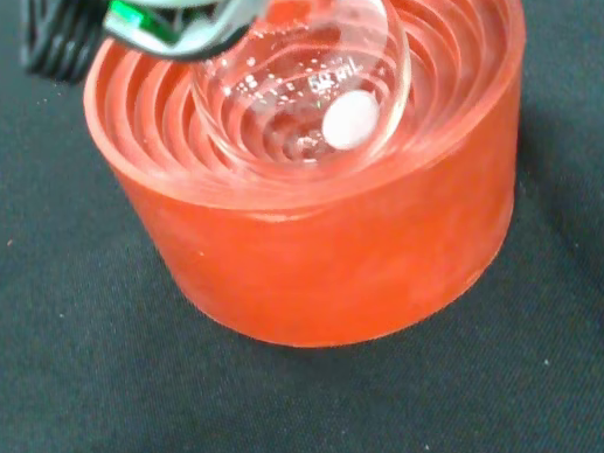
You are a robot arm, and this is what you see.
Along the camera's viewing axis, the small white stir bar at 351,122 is 14.3 cm out.
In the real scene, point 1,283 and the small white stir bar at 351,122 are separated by 11.1 cm, point to point.
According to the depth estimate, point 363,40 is 14.4 cm from the camera.
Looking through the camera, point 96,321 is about 17.9 cm away.
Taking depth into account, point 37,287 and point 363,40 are 10.9 cm apart.
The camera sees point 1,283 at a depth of 19.4 cm.
